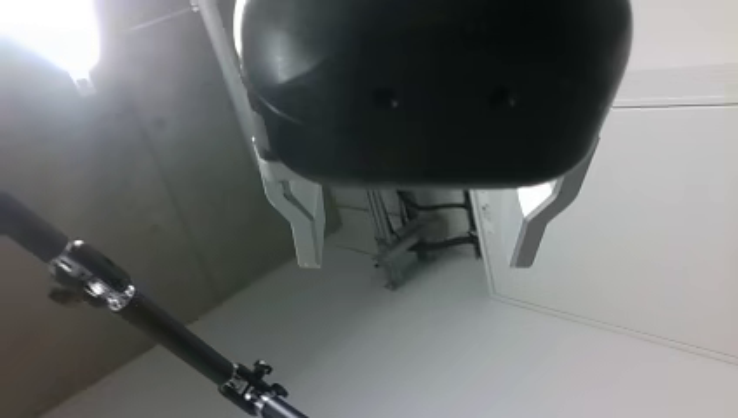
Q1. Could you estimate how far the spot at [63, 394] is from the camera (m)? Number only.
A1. 2.1

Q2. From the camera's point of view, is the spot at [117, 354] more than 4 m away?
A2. no

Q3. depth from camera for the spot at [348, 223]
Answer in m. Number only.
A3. 2.9

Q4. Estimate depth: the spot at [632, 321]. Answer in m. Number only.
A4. 1.6

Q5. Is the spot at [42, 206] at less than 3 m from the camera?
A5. yes

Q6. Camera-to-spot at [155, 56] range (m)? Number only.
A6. 2.2

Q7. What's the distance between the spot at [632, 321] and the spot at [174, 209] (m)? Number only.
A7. 1.8

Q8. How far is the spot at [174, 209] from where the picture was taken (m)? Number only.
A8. 2.3

